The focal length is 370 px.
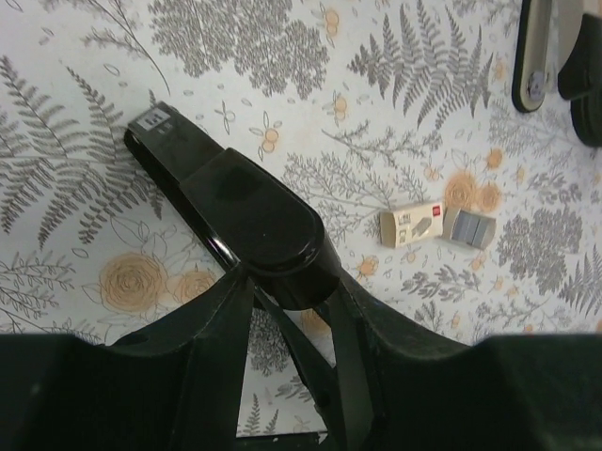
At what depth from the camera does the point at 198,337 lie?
74 mm

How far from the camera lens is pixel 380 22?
278mm

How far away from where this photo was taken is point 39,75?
0.642 ft

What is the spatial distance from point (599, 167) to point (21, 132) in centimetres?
57.0

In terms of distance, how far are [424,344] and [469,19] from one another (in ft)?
1.124

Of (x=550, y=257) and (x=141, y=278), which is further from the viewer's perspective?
(x=550, y=257)

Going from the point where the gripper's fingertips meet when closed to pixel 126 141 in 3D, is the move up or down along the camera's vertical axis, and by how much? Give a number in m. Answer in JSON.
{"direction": "up", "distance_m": 0.069}

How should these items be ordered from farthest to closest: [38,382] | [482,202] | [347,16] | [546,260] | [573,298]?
[573,298] > [546,260] > [482,202] > [347,16] > [38,382]

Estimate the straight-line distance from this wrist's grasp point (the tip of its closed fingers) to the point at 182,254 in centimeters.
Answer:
12.0

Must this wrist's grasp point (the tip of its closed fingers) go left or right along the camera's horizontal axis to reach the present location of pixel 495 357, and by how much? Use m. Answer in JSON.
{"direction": "right", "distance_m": 0.020}

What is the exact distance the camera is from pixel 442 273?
0.355 metres

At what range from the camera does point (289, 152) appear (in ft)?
0.870

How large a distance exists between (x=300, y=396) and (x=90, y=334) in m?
0.171

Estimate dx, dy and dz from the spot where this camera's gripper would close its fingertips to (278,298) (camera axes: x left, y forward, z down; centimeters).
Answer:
(0.4, -1.6, 0.7)

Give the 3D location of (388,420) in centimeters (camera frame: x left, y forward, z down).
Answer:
(-1.7, 6.4, 3.3)

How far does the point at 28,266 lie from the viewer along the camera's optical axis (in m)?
0.209

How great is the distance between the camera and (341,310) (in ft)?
0.353

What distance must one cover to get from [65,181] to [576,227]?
52.5 cm

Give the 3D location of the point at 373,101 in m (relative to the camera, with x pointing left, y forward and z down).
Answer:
(-0.063, 0.288, -0.099)

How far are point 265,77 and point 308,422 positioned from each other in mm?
279

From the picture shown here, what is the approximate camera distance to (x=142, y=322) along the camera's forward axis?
241 mm

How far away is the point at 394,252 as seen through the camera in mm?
323

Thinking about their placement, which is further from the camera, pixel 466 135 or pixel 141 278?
pixel 466 135

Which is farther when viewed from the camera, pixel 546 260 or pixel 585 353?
pixel 546 260

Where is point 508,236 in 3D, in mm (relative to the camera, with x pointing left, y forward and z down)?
(-227, 387, 8)

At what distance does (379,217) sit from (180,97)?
0.180 metres

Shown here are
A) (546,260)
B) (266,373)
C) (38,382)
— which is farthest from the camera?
(546,260)
